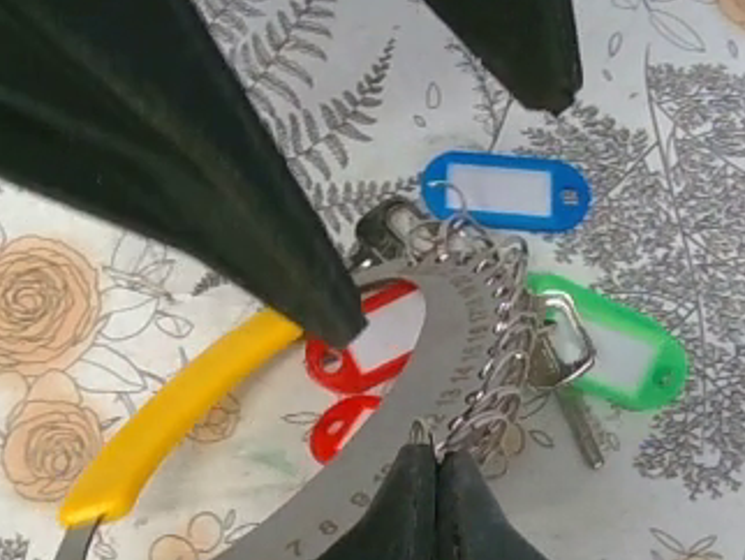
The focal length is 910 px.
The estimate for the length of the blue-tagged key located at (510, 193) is 2 inches.
